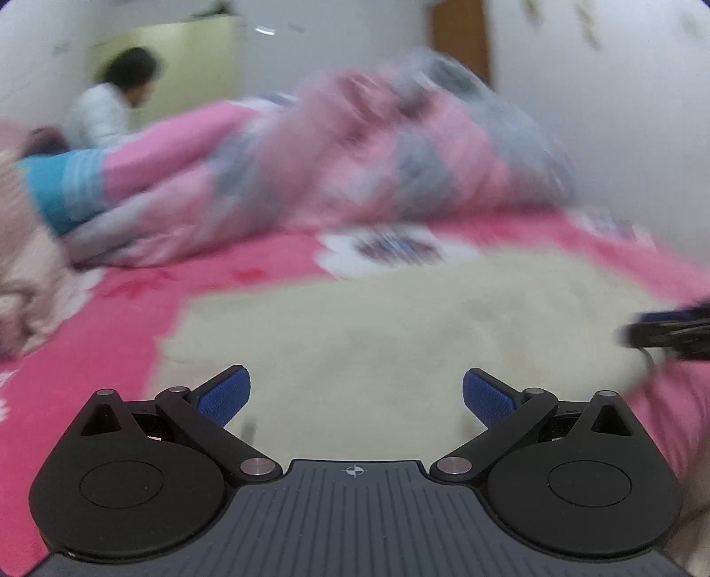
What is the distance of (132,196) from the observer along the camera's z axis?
0.478 metres

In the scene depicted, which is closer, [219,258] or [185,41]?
[219,258]

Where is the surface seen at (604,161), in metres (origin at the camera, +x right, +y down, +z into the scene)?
(1.184, -0.622, 1.164)

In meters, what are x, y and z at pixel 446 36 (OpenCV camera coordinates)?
(0.722, -2.044, 1.999)

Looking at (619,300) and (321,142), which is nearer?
(619,300)

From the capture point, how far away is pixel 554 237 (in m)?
0.507

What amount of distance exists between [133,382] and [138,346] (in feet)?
0.197

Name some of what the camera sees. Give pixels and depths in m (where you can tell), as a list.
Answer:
- cream garment (399, 320)
- brown door (461, 41): 1.851 m
- pink bed cover (110, 320): 0.311 m
- person (110, 102): 0.702 m
- pale cupboard (196, 58): 1.558 m

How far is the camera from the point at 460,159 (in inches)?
22.56

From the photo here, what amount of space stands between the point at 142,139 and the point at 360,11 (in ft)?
8.400

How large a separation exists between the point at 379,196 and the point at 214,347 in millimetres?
416

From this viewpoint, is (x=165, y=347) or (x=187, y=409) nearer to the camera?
(x=187, y=409)

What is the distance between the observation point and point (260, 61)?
1999 mm

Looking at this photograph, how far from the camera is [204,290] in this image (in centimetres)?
38.1

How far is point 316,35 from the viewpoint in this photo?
202.4 cm

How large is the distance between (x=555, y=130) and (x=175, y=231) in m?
1.822

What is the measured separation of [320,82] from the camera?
573mm

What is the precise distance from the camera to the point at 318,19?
1.967 meters
